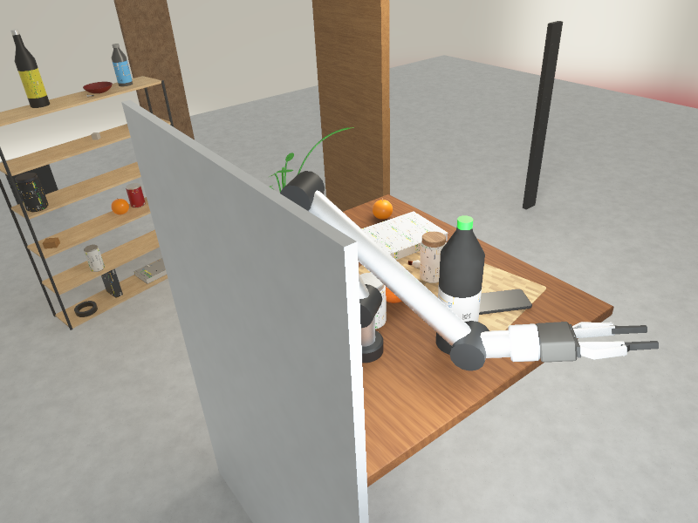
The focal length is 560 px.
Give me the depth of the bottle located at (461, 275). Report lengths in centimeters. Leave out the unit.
109

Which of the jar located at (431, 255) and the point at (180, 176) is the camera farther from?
jar located at (431, 255)

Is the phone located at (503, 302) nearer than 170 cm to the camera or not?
Yes

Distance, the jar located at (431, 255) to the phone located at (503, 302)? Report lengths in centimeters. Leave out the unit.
21

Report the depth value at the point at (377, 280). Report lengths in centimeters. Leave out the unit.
125

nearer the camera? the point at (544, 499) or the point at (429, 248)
point at (429, 248)

